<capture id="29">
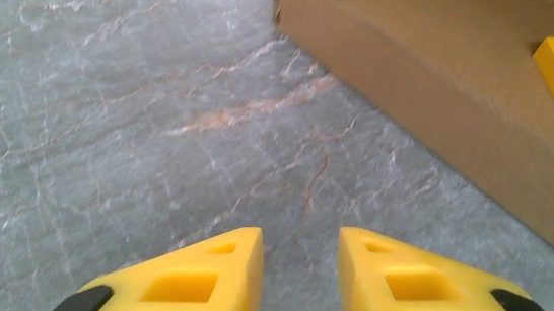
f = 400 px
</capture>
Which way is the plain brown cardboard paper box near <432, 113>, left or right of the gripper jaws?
right
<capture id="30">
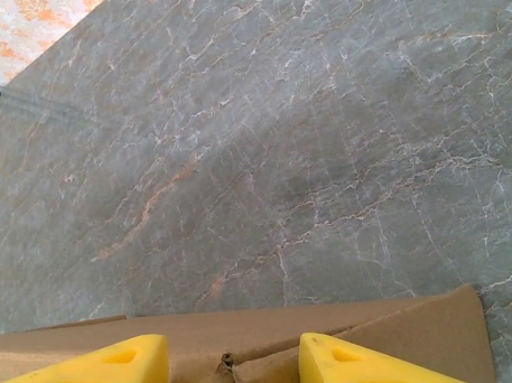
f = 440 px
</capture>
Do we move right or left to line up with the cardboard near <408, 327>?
right
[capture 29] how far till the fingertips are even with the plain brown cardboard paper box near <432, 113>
8.4 centimetres
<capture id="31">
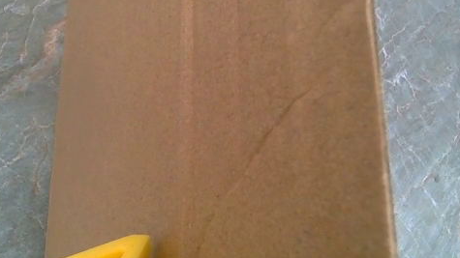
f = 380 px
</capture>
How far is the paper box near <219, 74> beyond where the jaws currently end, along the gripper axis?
1.6 centimetres
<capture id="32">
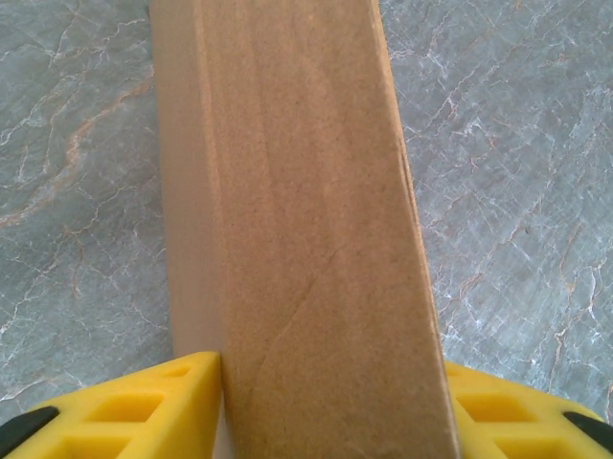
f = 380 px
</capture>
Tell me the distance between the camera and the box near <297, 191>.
7.5 centimetres
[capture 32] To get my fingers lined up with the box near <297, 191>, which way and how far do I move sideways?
0.2 centimetres to the left
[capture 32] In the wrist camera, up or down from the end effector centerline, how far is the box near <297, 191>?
4.6 centimetres up
